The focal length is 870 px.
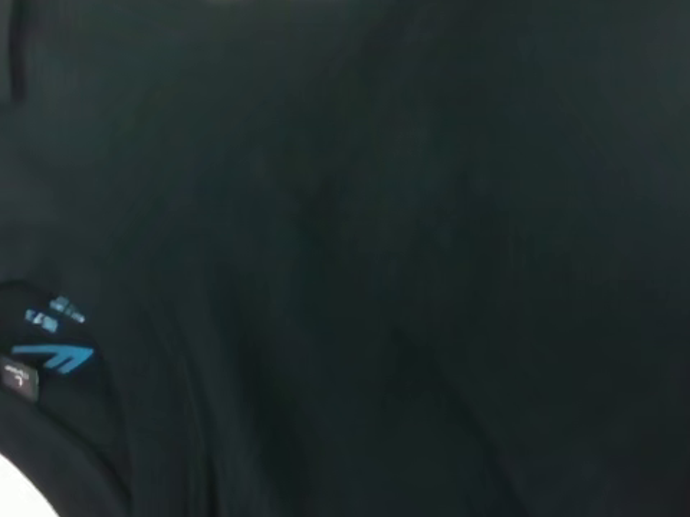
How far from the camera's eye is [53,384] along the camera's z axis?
32.0cm

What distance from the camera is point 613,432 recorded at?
21.2cm

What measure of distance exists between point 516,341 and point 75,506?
0.559ft

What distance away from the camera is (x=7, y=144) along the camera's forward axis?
348mm

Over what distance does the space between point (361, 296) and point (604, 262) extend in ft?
0.23

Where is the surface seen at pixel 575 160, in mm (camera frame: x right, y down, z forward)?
(60, -25, 223)

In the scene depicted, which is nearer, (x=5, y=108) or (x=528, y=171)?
(x=528, y=171)

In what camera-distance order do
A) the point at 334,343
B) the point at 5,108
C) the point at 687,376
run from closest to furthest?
1. the point at 687,376
2. the point at 334,343
3. the point at 5,108

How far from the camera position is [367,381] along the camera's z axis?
252 millimetres

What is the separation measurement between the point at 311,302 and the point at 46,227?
12.3cm

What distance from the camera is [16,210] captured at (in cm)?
34.0

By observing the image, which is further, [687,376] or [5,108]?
[5,108]

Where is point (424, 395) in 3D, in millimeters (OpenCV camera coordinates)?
(22, 38, 242)

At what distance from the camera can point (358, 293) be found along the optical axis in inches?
10.04

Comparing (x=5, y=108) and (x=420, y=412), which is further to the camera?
(x=5, y=108)

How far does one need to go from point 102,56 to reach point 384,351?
162 mm

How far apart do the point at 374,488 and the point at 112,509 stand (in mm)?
101

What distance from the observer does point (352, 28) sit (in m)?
0.27

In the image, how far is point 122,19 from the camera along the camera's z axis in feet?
1.06

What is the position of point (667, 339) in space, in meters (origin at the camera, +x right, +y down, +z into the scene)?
(0.077, 0.019, 0.207)

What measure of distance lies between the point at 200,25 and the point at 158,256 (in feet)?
0.27

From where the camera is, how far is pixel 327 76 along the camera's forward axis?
0.882 ft

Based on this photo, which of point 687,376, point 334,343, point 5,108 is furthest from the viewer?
point 5,108
